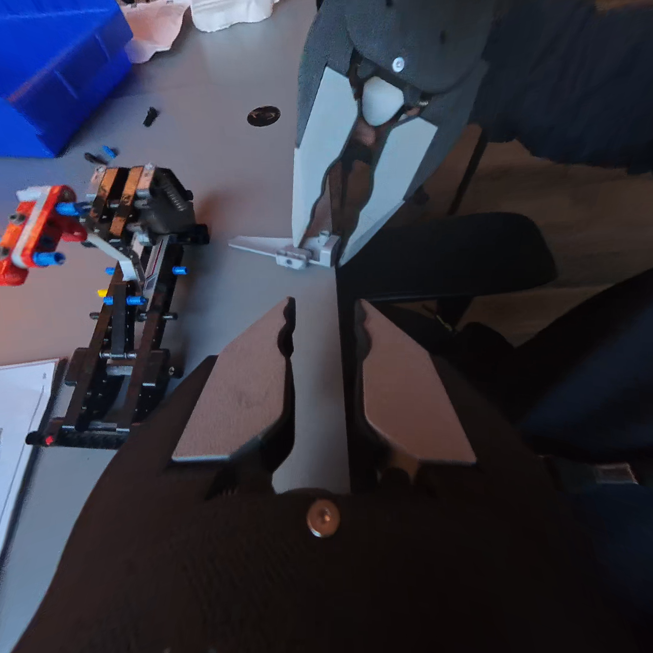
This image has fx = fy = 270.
Input: Tell me how far into the scene the long black lego chassis at (123,318) sits, measured from the camera.
1. 15.9 cm
2. 9.0 cm
Output: 1
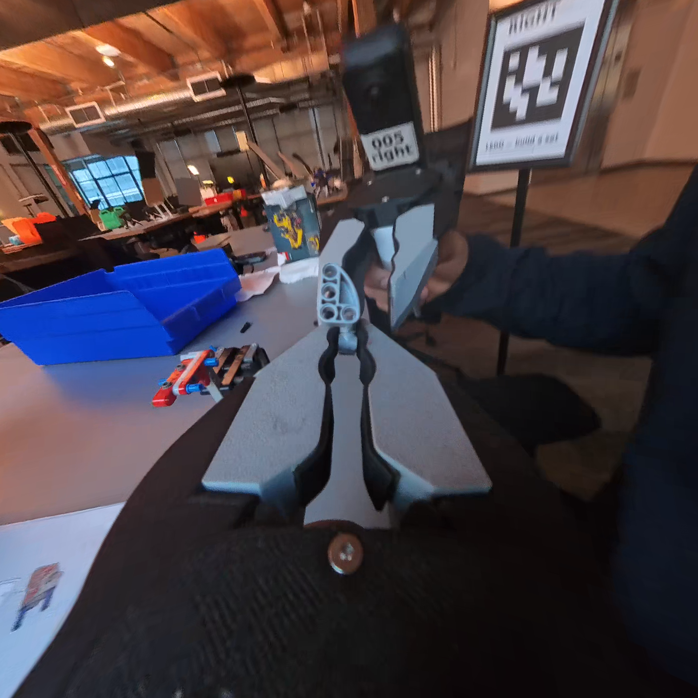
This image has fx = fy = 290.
Input: Tell me how far into the scene point (29,70) sits, measured from the camera.
1. 104.4 cm
2. 218.4 cm
3. 49.9 cm
4. 456.8 cm
Output: 4
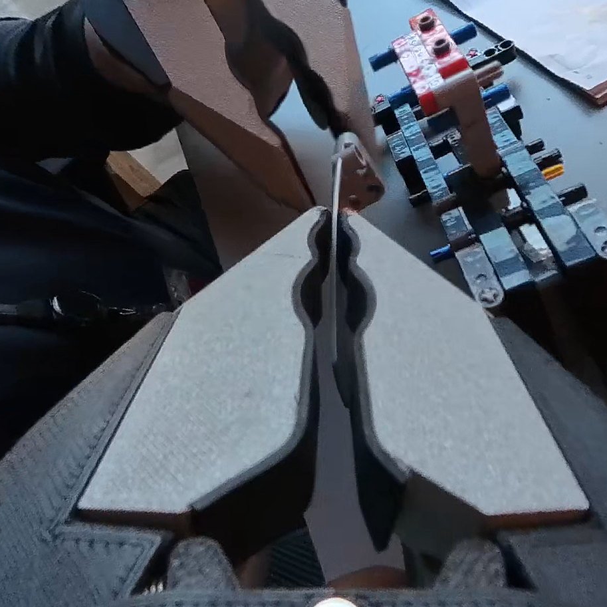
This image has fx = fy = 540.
Input: Tell me how far into the scene point (383,74) sits, measured from the camera.
1. 16.7 cm
2. 51.9 cm
3. 9.5 cm
4. 29.4 cm
Output: 4
